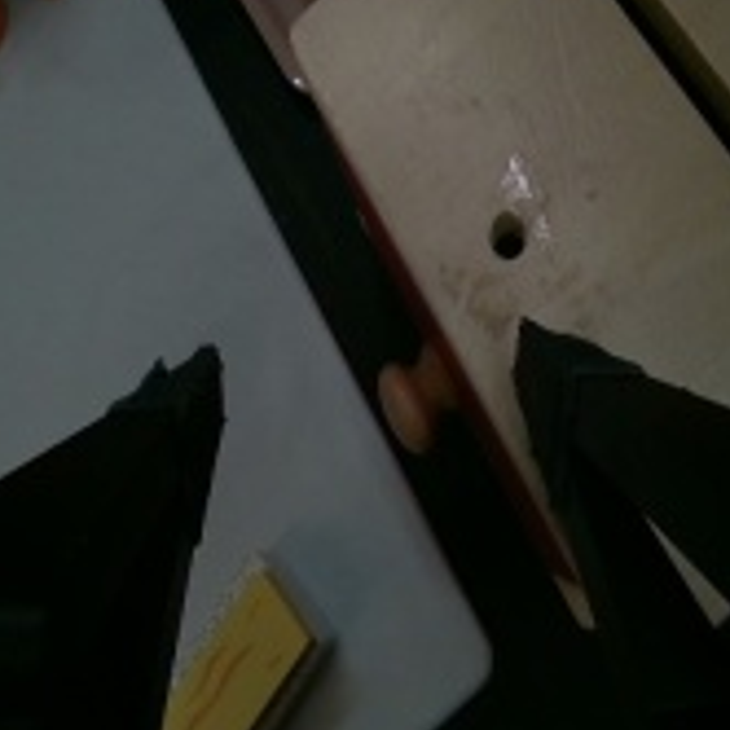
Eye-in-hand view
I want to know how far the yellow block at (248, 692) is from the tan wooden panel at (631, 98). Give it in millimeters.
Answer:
176 millimeters
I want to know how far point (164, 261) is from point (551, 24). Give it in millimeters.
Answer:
190 millimeters
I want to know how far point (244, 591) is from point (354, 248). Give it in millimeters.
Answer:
110 millimeters
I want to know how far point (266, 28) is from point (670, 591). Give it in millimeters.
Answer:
247 millimeters
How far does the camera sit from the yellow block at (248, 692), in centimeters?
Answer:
23.0 centimeters
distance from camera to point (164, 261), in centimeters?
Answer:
29.7 centimeters
